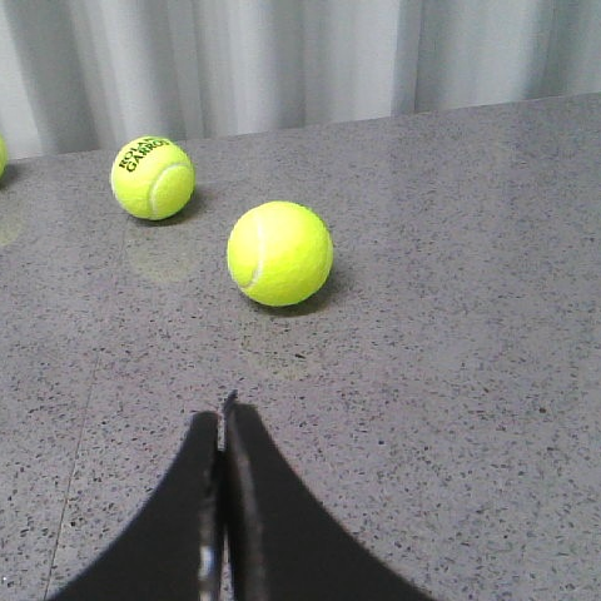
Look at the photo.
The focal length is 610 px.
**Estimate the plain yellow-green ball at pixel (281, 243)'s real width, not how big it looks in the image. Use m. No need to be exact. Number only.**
0.07

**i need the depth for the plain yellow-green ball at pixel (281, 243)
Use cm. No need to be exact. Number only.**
37

